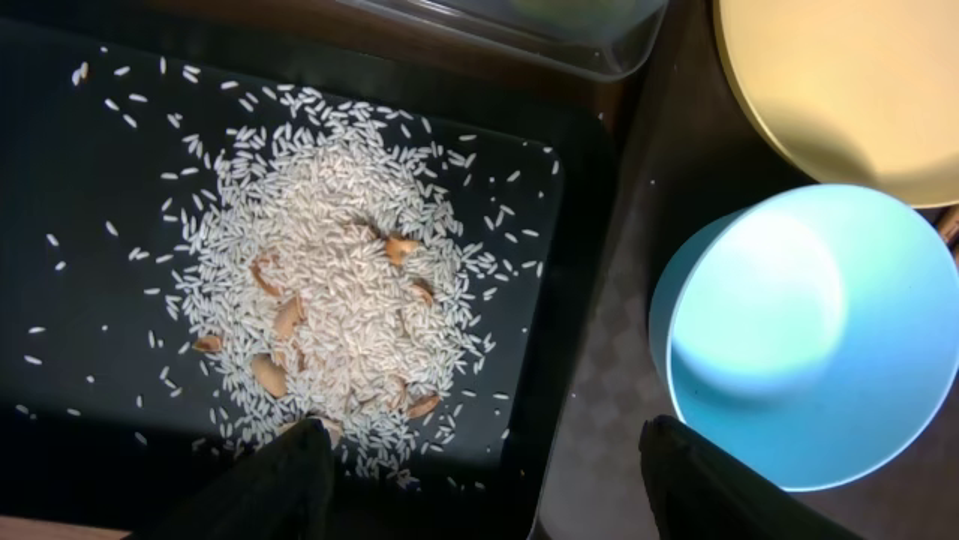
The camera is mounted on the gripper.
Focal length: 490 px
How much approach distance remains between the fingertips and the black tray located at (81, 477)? 6.9 cm
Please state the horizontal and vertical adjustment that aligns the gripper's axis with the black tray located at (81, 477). 16.5 cm to the left, 9.1 cm down
